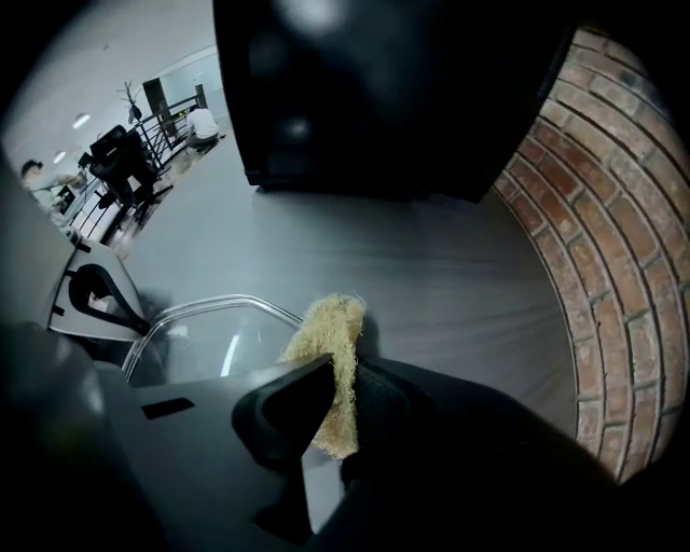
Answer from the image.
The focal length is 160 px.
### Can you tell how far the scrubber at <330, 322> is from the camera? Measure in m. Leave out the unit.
0.116

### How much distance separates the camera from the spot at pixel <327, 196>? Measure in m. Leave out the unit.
0.228

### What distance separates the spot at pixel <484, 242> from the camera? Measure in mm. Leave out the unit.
214

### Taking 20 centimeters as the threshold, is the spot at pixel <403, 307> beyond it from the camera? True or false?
False

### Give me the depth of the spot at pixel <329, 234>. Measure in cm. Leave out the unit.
19.3

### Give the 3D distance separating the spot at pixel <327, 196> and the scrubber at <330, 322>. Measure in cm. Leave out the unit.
18.7

